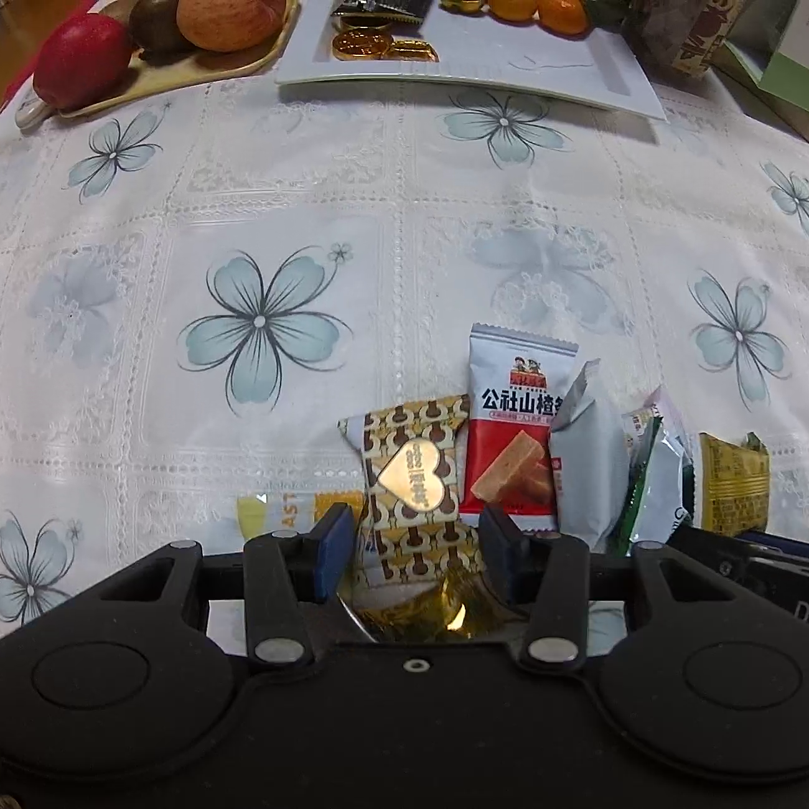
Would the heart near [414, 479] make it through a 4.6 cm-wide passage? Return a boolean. True
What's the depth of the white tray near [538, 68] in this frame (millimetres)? 253 mm.
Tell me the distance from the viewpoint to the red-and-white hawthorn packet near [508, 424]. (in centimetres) 18.1 cm.
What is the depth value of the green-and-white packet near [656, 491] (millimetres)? 157 mm.
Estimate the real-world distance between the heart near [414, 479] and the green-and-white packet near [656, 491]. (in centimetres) 9.3 cm.
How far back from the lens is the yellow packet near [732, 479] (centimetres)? 16.5 cm.
